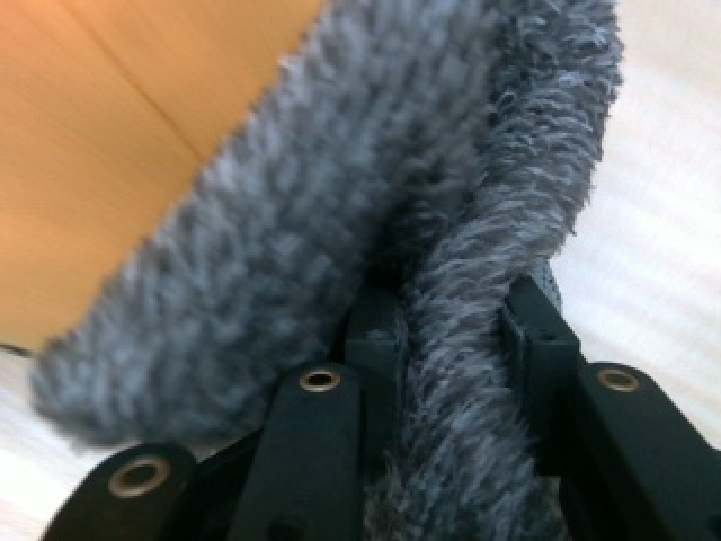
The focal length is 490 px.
[request] Depth of the spot at pixel x=352, y=395 from the viewer? A rough figure will do. Tell me briefly.
[reply] Looks like 7 centimeters.
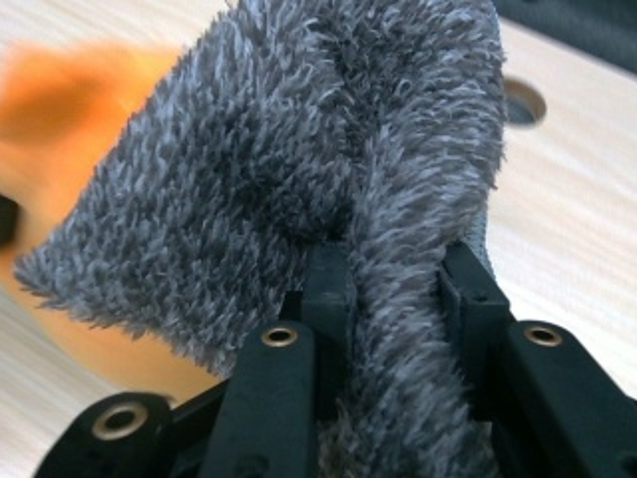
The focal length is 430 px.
[request] Depth of the spot at pixel x=347, y=301 from the viewer? A rough figure will do. Tell me briefly.
[reply] Looks like 8 centimeters.
